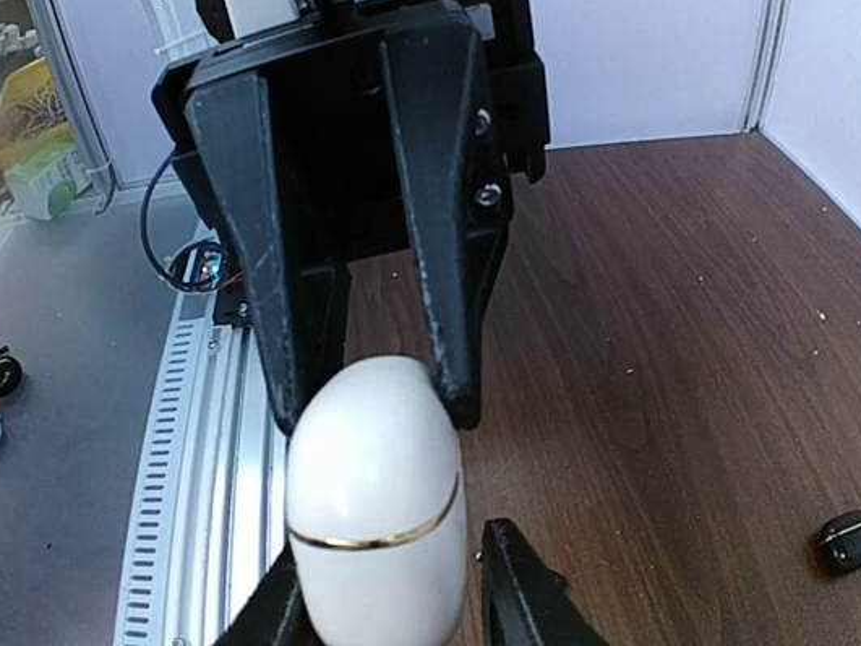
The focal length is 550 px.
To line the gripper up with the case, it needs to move 0.4 centimeters to the left.
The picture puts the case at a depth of 6.6 centimeters.
